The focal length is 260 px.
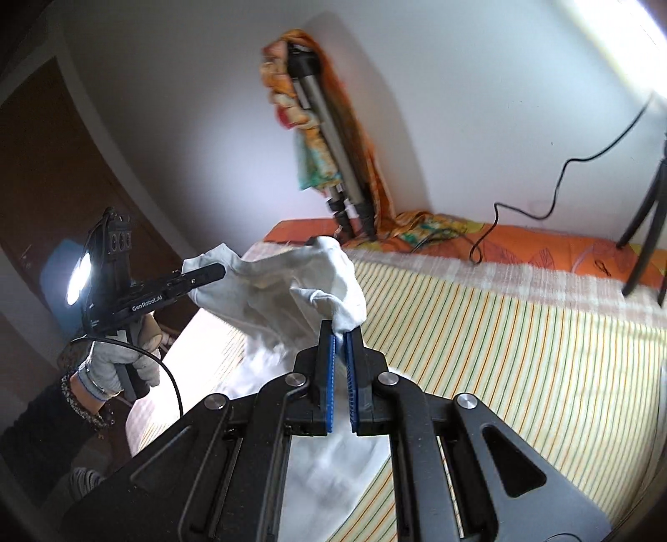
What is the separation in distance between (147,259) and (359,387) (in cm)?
178.3

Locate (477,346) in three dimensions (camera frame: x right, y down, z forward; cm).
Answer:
(14.8, 8.4, 22.6)

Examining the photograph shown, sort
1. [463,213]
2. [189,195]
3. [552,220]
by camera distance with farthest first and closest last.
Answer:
[189,195]
[463,213]
[552,220]

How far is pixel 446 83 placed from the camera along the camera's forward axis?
21.8 centimetres

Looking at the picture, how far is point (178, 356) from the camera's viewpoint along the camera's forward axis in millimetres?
456

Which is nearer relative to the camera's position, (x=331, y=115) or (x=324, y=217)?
(x=331, y=115)

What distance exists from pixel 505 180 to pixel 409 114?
0.15 m

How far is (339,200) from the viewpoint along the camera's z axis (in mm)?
397

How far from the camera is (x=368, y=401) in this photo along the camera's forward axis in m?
0.07

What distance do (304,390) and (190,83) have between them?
2.109 feet

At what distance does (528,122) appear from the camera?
0.19 m

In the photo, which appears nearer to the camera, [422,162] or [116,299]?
[116,299]

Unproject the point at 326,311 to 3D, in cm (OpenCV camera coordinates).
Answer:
(-0.4, 2.4, 13.1)

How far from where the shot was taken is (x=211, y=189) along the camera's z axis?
2.489 feet

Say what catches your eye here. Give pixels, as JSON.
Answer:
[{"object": "white garment", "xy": [284, 288]}]

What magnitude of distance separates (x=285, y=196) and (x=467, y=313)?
0.46 metres

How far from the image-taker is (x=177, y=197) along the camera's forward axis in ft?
3.35

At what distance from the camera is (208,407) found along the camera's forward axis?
6.5 cm
